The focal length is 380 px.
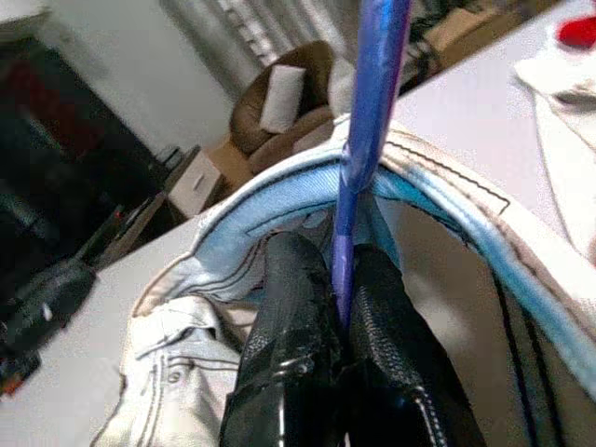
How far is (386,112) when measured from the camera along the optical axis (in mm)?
64

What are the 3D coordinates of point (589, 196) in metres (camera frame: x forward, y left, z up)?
(0.281, -0.221, 0.018)

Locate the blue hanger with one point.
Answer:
(367, 101)

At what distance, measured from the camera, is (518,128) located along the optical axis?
394 mm

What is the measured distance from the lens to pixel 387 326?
6.3cm

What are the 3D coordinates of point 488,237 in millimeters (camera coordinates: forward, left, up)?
(69, -35, -3)

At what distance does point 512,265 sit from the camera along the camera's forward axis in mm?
66

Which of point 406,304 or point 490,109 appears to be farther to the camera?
point 490,109

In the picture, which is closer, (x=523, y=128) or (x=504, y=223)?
(x=504, y=223)

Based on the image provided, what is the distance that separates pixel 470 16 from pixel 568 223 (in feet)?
3.986

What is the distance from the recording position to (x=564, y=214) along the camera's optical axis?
11.15 inches

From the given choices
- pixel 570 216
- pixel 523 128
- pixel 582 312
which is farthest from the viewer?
pixel 523 128

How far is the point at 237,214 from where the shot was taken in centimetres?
12.7

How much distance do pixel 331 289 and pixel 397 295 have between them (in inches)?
0.48

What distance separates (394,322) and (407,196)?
31 millimetres

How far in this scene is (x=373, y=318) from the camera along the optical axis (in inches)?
2.54

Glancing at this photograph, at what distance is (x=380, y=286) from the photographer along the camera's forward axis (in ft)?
0.233

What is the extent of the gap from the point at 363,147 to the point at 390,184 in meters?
0.020
